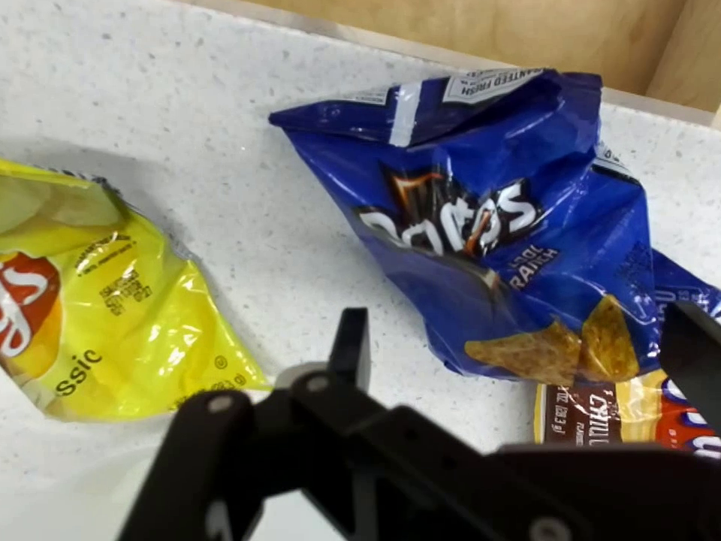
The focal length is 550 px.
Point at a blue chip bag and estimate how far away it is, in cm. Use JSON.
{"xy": [490, 201], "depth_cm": 18.5}
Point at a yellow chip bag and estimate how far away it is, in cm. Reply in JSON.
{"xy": [59, 273], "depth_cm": 20.9}
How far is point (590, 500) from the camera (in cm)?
8.6
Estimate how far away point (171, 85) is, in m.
0.21
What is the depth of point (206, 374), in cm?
25.7
